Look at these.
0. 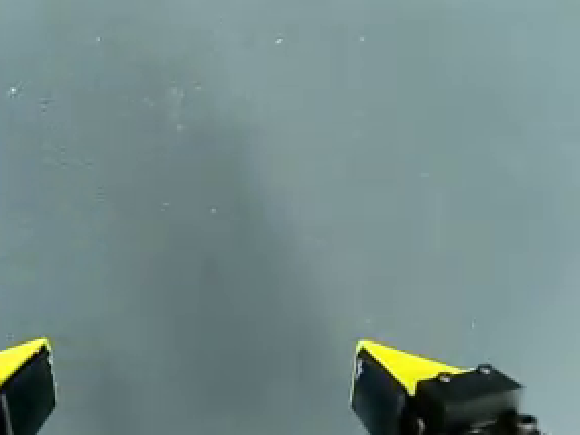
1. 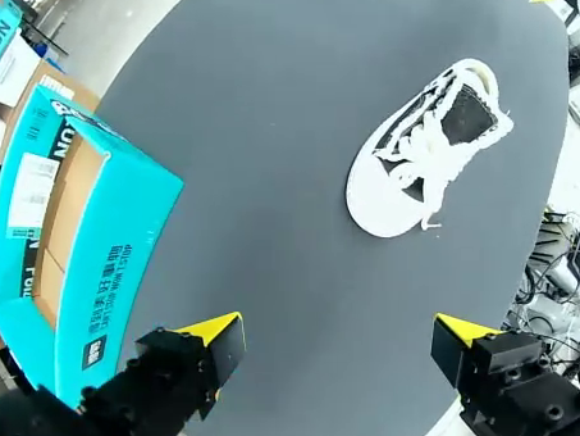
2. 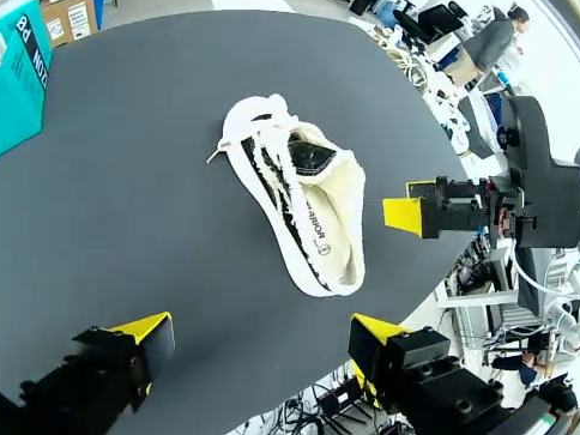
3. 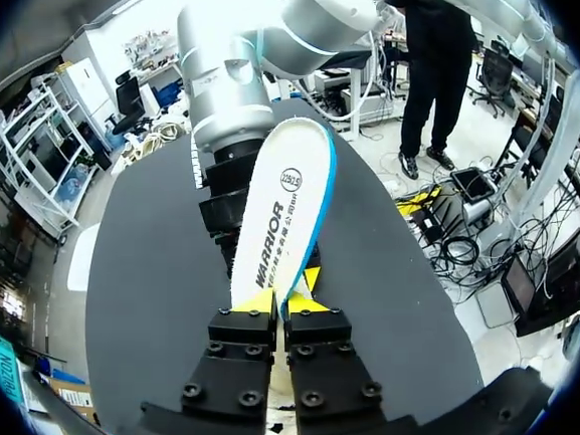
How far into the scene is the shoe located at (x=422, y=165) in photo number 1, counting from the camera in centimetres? Roughly 21.4 cm
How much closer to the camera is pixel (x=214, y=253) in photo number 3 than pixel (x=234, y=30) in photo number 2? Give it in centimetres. 7.2 cm
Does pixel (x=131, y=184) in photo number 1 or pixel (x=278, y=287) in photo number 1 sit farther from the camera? Pixel (x=278, y=287) in photo number 1
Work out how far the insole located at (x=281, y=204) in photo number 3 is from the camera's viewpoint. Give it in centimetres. Roughly 11.0 cm
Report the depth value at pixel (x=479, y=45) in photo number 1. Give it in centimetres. Roughly 28.5 cm
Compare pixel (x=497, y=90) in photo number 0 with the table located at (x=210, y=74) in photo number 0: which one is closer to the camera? The table located at (x=210, y=74) in photo number 0
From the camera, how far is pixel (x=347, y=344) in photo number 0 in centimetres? Roughly 21.1 cm
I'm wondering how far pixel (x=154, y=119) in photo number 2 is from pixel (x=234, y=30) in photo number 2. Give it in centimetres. Roughly 28.1 cm
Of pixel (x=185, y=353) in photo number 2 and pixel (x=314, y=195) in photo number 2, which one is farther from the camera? Pixel (x=314, y=195) in photo number 2
